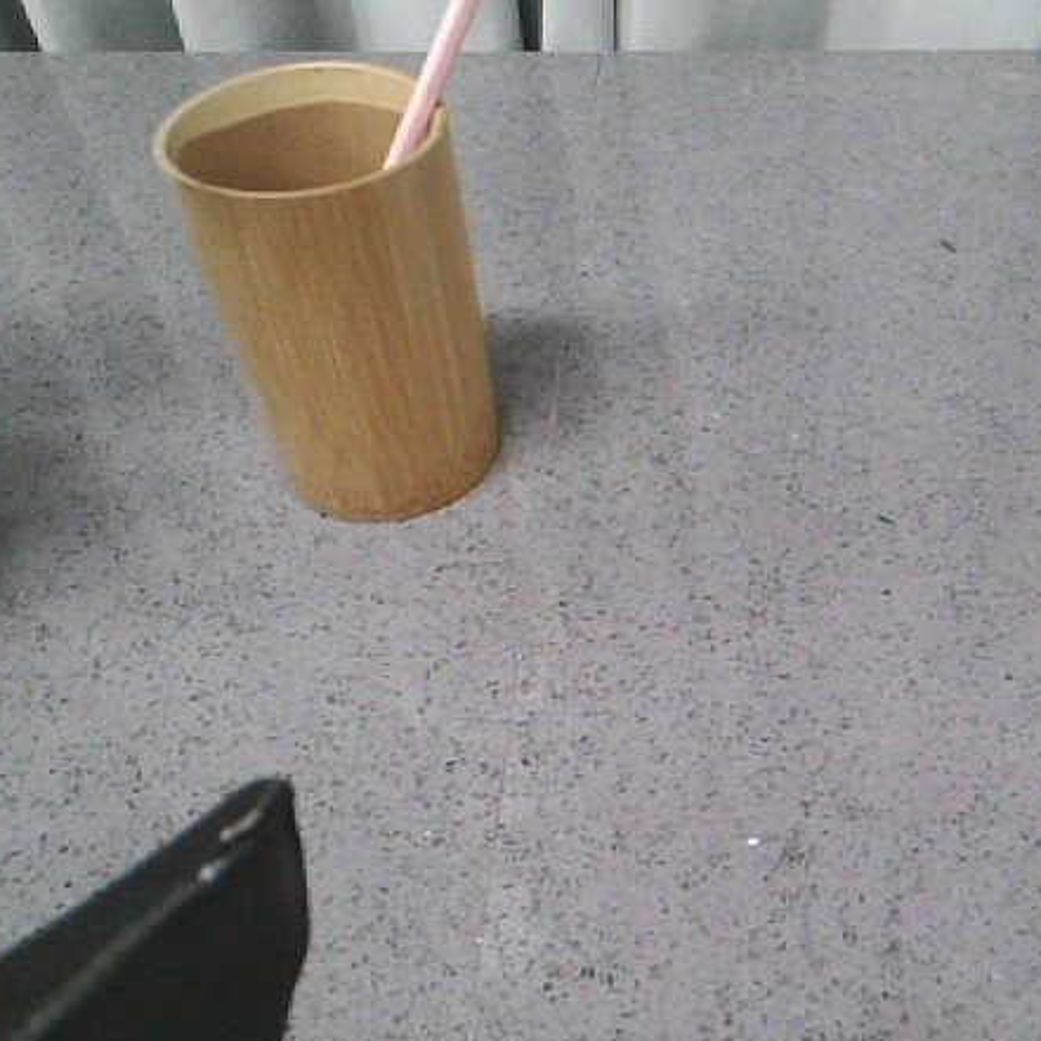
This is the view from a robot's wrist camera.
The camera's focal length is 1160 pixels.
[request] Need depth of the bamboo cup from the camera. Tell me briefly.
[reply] I'd say 34.0 cm.
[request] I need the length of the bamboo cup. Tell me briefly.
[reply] Probably 14.5 cm.
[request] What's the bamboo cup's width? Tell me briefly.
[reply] That'd be about 7.7 cm.
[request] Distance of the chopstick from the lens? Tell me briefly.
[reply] Maybe 33.6 cm.
